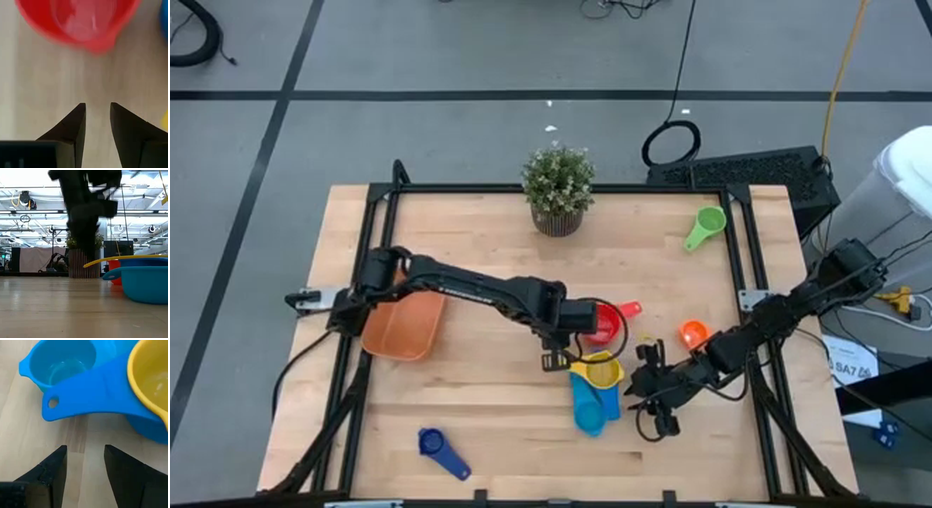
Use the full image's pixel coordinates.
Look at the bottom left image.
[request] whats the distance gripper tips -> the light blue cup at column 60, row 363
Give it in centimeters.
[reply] 10.0 cm
